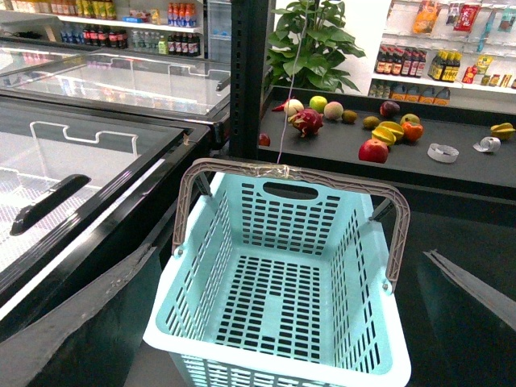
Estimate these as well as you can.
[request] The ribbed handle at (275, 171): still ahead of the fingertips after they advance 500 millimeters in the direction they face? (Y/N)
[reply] N
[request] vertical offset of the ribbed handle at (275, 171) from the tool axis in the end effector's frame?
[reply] down 102 millimeters
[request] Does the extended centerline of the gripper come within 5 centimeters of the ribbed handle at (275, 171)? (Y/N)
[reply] N
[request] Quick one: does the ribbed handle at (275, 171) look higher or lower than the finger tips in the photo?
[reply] higher
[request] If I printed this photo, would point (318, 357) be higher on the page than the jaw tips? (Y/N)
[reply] N
